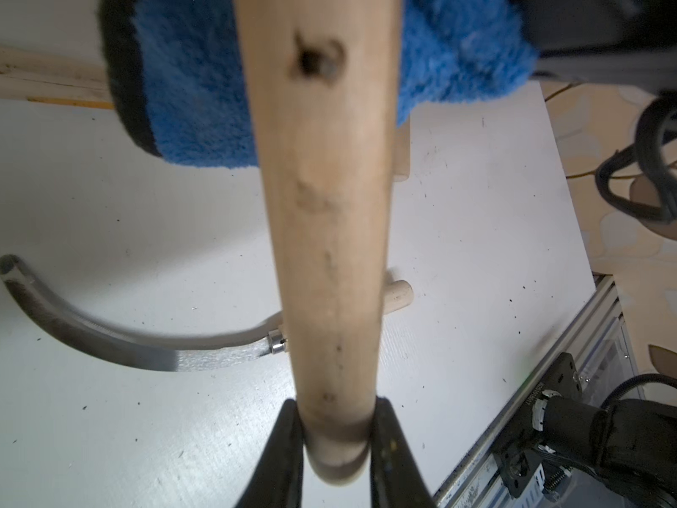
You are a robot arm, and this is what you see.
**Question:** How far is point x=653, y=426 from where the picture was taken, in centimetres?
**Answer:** 28.3 centimetres

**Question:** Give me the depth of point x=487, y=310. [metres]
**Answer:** 0.350 metres

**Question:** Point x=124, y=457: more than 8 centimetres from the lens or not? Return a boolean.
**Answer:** true

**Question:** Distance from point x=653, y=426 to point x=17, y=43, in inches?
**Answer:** 23.1 inches

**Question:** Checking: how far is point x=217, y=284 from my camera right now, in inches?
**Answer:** 8.2 inches

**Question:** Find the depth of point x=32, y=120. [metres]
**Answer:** 0.167 metres

